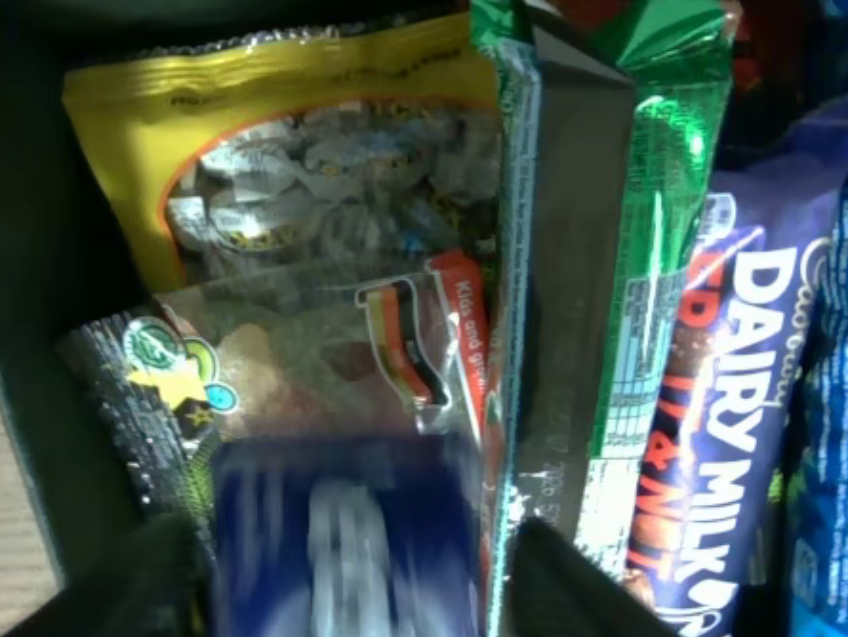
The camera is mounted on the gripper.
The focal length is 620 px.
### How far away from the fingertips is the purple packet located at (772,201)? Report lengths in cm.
8.8 cm

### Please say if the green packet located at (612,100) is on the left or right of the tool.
right

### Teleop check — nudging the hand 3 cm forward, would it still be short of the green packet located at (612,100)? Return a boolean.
false

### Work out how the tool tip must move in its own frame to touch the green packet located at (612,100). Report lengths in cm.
3.5 cm to the right; 6.4 cm up; 1.4 cm forward

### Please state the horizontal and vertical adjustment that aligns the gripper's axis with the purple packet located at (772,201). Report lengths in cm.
6.9 cm to the right; 4.8 cm up

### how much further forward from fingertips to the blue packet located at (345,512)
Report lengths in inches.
0.2 in

